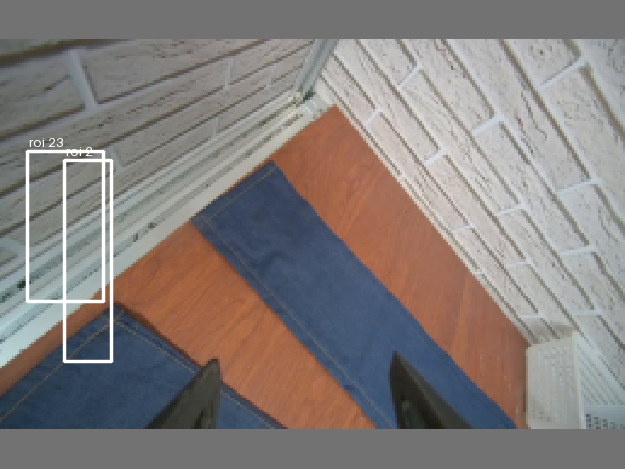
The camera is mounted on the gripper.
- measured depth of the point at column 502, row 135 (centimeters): 37.8
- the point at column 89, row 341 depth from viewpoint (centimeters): 21.3
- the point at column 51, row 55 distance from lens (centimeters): 13.4
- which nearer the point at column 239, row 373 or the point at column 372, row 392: point at column 239, row 373
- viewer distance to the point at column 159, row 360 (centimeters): 23.4
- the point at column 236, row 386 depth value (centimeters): 26.1
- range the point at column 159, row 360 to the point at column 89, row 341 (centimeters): 6.5
